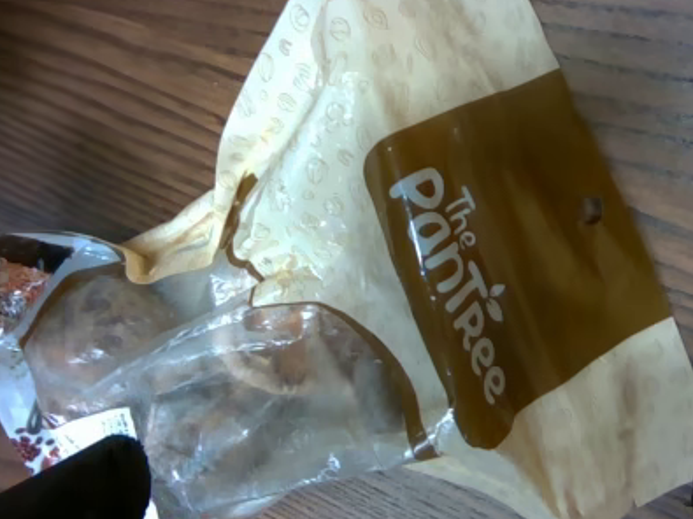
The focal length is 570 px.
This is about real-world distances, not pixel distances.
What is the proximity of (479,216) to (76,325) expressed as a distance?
0.125 m

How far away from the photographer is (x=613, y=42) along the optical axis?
0.434ft

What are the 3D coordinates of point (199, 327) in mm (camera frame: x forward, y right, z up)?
(164, -40, -19)

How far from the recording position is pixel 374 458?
5.20 inches

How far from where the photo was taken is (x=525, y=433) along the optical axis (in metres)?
0.126

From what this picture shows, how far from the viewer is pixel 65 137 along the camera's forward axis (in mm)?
209

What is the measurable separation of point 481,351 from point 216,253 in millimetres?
83

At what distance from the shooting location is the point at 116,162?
0.202m

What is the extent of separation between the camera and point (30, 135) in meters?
0.215

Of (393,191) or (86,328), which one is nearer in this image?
(393,191)

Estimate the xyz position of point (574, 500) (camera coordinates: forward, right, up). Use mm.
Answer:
(133, 56, -59)

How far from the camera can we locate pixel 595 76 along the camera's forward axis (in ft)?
0.444

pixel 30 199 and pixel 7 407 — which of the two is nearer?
pixel 7 407

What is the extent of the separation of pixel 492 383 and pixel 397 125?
58mm

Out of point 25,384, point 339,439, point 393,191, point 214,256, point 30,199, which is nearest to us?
point 393,191

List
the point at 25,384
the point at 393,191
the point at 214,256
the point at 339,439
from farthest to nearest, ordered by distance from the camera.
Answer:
1. the point at 25,384
2. the point at 214,256
3. the point at 339,439
4. the point at 393,191

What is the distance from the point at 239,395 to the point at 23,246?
0.270 feet

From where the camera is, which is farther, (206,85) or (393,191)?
(206,85)

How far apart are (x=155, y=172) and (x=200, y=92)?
3.2cm

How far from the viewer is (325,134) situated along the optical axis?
12.4 centimetres

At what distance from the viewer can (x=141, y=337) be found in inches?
6.91

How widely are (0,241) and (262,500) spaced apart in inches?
4.18

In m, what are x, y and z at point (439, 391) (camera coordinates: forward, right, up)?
(0.120, 0.020, -0.028)
